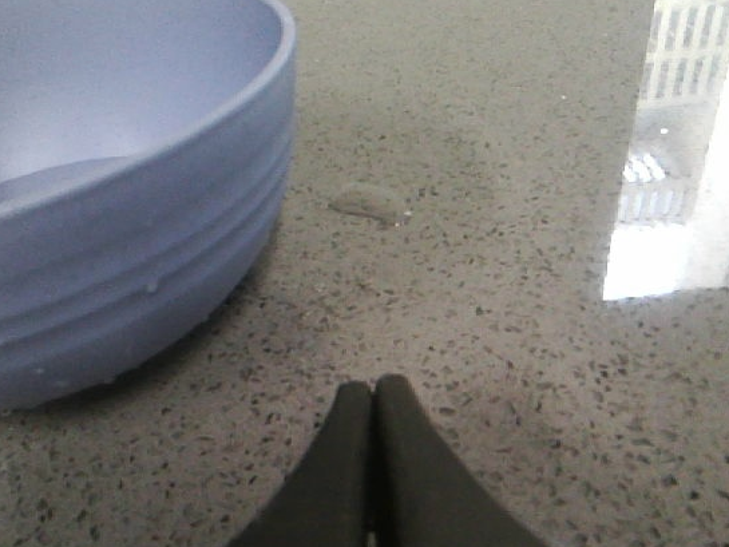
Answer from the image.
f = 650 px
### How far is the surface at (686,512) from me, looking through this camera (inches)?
5.2

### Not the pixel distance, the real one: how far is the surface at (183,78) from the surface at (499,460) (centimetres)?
15.5

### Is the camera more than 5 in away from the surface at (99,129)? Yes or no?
yes

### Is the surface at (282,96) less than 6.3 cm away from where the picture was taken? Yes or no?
no

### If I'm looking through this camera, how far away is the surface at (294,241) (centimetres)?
21.5

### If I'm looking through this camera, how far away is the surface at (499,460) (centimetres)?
14.5

